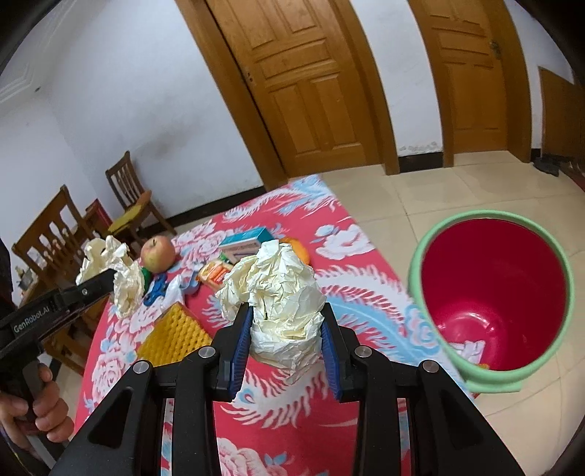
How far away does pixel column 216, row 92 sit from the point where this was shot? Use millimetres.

1161 mm

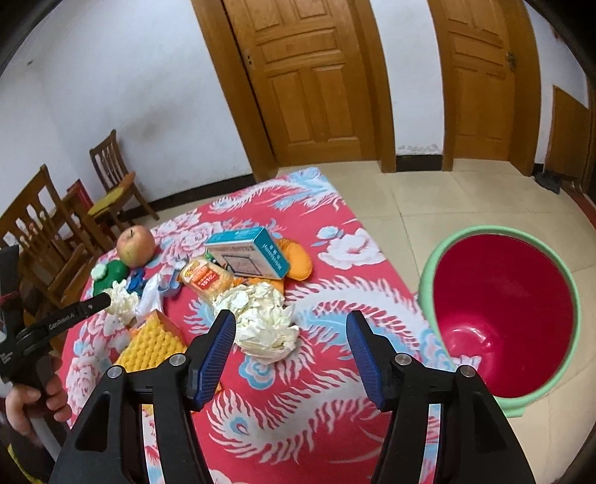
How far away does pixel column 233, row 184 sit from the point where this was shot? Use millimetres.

1634 mm

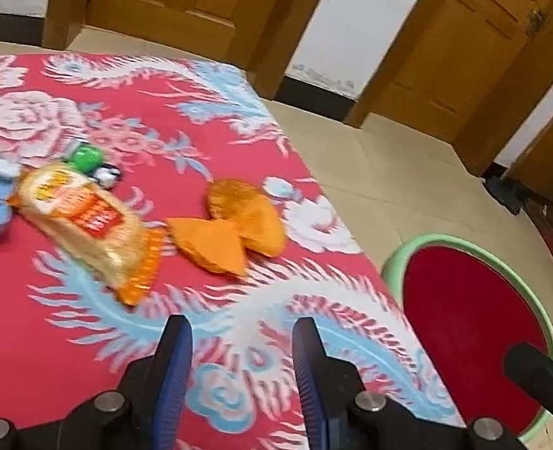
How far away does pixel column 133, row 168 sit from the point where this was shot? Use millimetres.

259 mm

